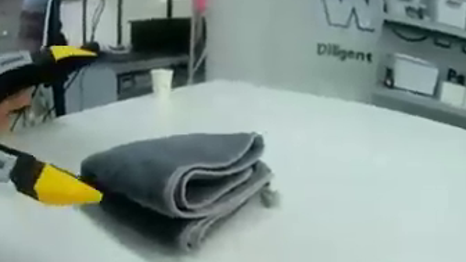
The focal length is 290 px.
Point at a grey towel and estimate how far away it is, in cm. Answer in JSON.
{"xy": [180, 183], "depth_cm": 25.3}
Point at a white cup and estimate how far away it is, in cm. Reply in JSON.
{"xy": [162, 78], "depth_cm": 88.5}
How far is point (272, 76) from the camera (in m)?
2.855
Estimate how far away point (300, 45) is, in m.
2.607
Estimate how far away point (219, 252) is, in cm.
27.2
